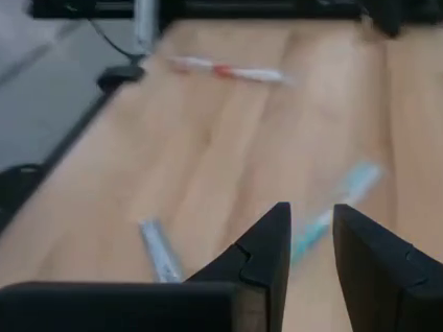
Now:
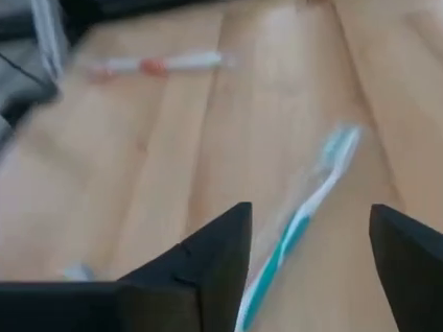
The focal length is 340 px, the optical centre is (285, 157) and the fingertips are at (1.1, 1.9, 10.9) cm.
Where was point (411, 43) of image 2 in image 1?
[442, 101]
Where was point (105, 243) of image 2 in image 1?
[168, 209]
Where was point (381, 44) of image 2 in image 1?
[417, 95]
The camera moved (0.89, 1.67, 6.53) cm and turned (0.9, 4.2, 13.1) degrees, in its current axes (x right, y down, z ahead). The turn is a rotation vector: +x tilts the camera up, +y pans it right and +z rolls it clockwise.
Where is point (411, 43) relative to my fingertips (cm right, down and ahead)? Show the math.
Same point in image 1: (442, 101)
Lens distortion: small
Without the rotation = (442, 101) rotated by (-0.9, -4.2, -13.1) degrees = (397, 78)
Disparity in y = 78 - 43 = 35 px
Pixels from centre = 78 - 157 = -79 px
Depth = (focal length * move down - pixels from centre * move ahead) / disparity = (340 * 1.67 - (-79) * 6.53) / 35 = (567.8 - (-515.87)) / 35 = 1083.67 / 35 = 31.0 cm
Right of the camera = (x - centre x) * depth / focal length = (411 - 285) * 31.0 / 340 = 11.5 cm
Down from the camera = (y - centre y) * depth / focal length = (43 - 157) * 31.0 / 340 = -10.4 cm
From the fingertips = (right, down, depth) - fingertips = (11.5, -10.4, 31.0) - (1.1, 1.9, 10.9) = (10.4, -12.3, 20.1) cm
Between the fingers? no
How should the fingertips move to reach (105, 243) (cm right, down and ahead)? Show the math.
Same point in image 1: (168, 209)
Lens distortion: small
Without the rotation = (168, 209) rotated by (-0.9, -4.2, -13.1) degrees = (155, 245)
Disparity in x = 155 - 105 = 50 px
Pixels from centre = 155 - 285 = -130 px
Depth = (focal length * move right - pixels from centre * move ahead) / disparity = (340 * 0.89 - (-130) * 6.53) / 50 = (302.6 - (-848.9)) / 50 = 1151.5 / 50 = 23.0 cm
Right of the camera = (x - centre x) * depth / focal length = (105 - 285) * 23.0 / 340 = -12.2 cm
Down from the camera = (y - centre y) * depth / focal length = (243 - 157) * 23.0 / 340 = 5.8 cm
From the fingertips = (right, down, depth) - fingertips = (-12.2, 5.8, 23.0) - (1.1, 1.9, 10.9) = (-13.3, 3.9, 12.1) cm
Between the fingers? no
